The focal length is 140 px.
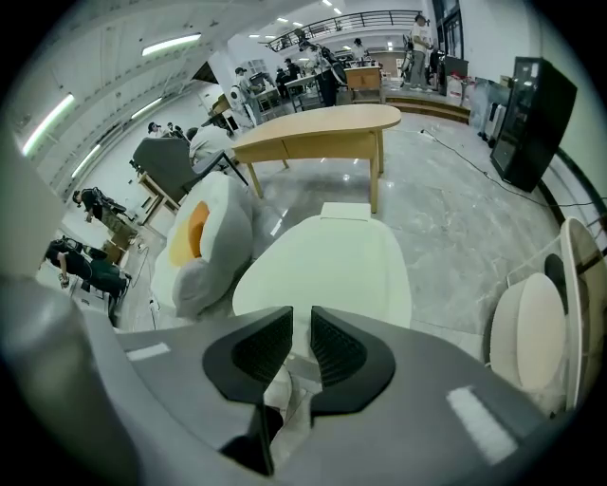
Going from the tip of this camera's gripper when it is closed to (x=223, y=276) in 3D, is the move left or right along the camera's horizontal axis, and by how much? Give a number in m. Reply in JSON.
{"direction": "left", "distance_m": 0.330}

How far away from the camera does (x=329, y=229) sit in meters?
0.232

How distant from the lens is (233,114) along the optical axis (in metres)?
3.055

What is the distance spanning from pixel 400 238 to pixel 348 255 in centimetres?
58.0

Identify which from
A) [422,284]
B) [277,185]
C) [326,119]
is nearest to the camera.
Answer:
[422,284]

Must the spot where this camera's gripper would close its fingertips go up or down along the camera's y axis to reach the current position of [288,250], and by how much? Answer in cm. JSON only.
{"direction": "up", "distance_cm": 3.4}

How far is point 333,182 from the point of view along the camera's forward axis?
96.2cm

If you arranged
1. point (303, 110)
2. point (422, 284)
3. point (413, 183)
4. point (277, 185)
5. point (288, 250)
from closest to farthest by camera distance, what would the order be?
point (288, 250) < point (422, 284) < point (413, 183) < point (277, 185) < point (303, 110)

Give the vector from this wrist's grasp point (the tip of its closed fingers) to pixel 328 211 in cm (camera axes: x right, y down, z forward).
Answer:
(6.0, -11.1, 19.5)

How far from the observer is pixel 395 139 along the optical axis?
1.105m

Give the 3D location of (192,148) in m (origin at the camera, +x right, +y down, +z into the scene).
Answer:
(-1.420, -1.135, 1.352)

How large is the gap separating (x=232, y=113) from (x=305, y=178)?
4.176 m

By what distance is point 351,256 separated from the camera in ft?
0.623

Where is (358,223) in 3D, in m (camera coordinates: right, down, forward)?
(0.098, -0.026, 0.249)

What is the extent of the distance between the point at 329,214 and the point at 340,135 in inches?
15.04

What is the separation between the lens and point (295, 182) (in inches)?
42.89

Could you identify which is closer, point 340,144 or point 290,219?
point 340,144

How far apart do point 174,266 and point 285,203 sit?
2.709ft

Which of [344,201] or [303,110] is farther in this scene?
[303,110]

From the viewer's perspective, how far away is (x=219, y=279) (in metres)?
0.524

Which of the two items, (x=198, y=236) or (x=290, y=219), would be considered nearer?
(x=198, y=236)

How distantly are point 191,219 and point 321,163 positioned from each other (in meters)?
1.060

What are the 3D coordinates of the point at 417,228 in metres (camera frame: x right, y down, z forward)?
(0.571, -0.049, 0.606)

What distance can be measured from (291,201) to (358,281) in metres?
0.880

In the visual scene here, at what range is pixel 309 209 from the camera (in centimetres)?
88.2

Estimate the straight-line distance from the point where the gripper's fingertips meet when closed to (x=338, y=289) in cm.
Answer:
7.6

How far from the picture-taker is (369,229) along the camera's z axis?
219 mm
